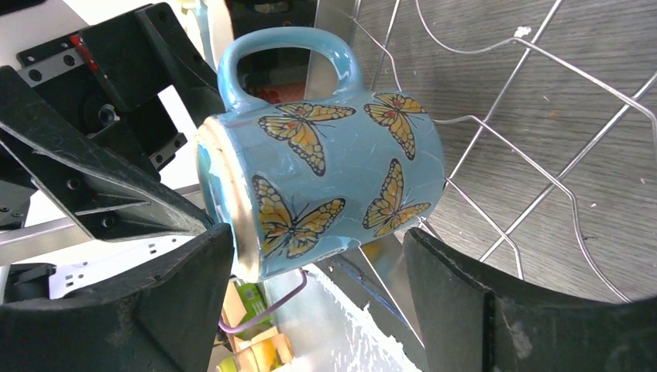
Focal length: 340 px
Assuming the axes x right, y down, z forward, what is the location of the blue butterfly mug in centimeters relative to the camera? (-0.2, -0.9, 14.4)
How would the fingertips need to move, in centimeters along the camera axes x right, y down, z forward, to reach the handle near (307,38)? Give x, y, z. (-0.7, -10.4, 3.9)
